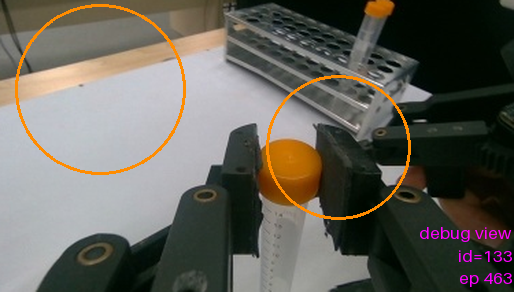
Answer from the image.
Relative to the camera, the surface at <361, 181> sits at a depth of 7 centimetres.
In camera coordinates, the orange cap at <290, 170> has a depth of 9 centimetres.
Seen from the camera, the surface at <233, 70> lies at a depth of 44 centimetres.
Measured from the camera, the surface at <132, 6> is 141 centimetres away.
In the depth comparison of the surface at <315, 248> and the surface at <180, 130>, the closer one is the surface at <315, 248>.
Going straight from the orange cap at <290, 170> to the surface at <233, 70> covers 37 centimetres.
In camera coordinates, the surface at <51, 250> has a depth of 21 centimetres.
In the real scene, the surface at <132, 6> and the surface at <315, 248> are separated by 154 centimetres, point to point.
